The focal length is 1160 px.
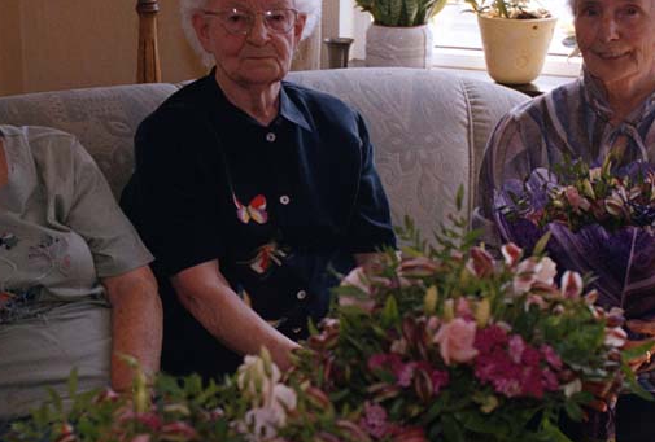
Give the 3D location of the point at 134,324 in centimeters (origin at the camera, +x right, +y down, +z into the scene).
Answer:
(-34, 18, 200)

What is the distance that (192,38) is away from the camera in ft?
7.41

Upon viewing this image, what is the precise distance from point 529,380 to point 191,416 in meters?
0.34

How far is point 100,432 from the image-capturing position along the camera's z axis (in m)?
1.03

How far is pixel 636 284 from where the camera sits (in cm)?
178

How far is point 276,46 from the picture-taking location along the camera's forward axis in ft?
6.98

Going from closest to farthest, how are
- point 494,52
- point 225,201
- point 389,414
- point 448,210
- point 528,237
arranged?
point 389,414 → point 528,237 → point 225,201 → point 448,210 → point 494,52

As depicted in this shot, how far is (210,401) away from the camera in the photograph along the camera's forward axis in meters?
1.11

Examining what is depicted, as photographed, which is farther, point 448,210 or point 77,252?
point 448,210

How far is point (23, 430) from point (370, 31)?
7.27ft

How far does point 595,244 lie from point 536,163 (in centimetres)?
49

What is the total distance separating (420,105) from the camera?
8.44 feet

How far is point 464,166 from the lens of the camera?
8.43ft

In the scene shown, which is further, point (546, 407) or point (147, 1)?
point (147, 1)

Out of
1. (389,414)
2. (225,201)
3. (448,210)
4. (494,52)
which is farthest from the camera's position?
(494,52)

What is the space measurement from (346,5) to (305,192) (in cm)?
143

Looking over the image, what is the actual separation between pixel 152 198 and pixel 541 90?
4.53ft

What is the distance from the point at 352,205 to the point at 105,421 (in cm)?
122

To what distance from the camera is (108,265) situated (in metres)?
2.02

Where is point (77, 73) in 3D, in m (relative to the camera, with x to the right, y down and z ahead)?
(-0.74, -0.44, 3.44)

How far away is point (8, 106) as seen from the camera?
7.38ft

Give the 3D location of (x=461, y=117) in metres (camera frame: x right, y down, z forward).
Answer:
(0.29, -0.23, 2.59)

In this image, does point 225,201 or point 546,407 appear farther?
point 225,201
